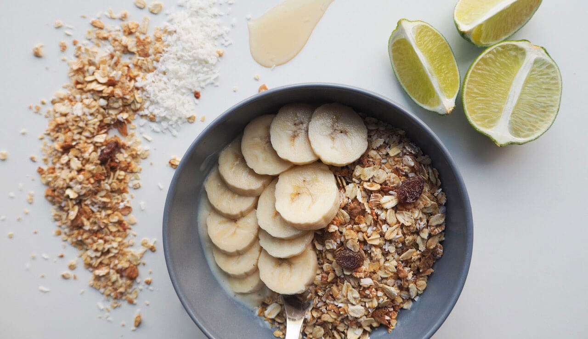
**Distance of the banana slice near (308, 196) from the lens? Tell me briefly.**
The banana slice near (308, 196) is at a depth of 0.251 meters.

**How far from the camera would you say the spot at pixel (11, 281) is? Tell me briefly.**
Relative to the camera, the spot at pixel (11, 281) sits at a depth of 0.288 meters.

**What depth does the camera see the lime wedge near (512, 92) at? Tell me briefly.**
The distance between the lens and the lime wedge near (512, 92) is 0.255 meters.

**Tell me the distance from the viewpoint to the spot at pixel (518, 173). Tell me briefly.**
The z-distance from the camera to the spot at pixel (518, 173) is 0.275 meters.

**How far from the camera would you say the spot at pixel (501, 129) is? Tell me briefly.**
From the lens, the spot at pixel (501, 129) is about 0.258 meters away.

